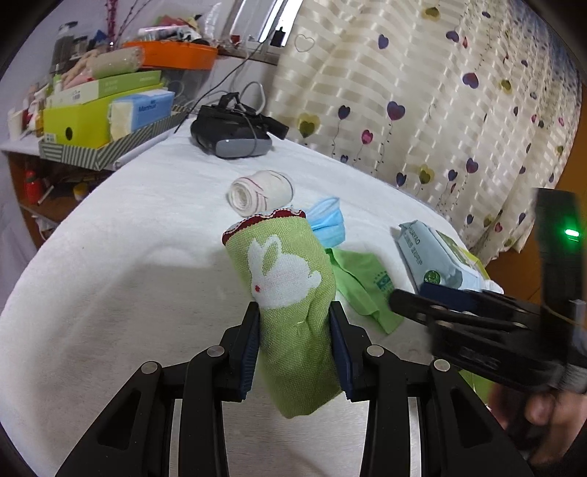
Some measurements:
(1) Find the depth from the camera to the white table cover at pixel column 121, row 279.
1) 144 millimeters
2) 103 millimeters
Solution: 1) 144 millimeters
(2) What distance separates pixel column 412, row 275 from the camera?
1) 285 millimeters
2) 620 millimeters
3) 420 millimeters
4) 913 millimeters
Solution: 1) 285 millimeters
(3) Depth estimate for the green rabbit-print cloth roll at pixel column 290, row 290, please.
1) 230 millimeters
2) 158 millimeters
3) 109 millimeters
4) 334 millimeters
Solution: 3) 109 millimeters
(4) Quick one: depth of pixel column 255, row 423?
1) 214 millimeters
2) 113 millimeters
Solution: 2) 113 millimeters
